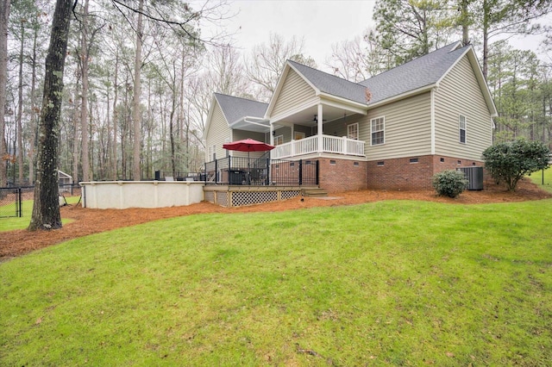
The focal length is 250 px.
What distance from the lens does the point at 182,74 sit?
942 inches

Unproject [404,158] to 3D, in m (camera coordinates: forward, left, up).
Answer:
(11.52, -6.00, 1.18)

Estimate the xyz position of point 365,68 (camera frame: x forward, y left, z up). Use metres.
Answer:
(24.48, -8.84, 11.40)

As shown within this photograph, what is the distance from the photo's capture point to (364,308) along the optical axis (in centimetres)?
268

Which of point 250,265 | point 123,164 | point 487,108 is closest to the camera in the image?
point 250,265

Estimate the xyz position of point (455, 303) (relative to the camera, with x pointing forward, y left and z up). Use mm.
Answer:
(2742, -1994, -1334)

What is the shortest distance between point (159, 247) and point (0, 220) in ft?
23.9

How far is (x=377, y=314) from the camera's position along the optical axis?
260 cm

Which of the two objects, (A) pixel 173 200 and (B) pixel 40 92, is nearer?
(A) pixel 173 200

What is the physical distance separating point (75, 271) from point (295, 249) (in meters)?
3.38

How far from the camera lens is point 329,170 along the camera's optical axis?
11.7 metres

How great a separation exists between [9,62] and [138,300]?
22.6 m

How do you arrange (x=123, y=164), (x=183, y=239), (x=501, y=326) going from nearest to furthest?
(x=501, y=326), (x=183, y=239), (x=123, y=164)

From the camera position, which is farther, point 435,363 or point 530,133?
point 530,133

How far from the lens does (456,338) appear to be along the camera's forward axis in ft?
7.48

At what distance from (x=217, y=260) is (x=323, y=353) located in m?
2.25

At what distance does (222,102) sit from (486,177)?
18.1 m

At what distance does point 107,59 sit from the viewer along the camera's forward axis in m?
21.0

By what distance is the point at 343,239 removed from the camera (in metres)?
4.41

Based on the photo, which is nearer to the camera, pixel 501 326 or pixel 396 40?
pixel 501 326

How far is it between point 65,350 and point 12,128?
45.8 m

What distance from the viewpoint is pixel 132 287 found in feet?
10.6

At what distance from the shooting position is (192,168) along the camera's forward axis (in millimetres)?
38250
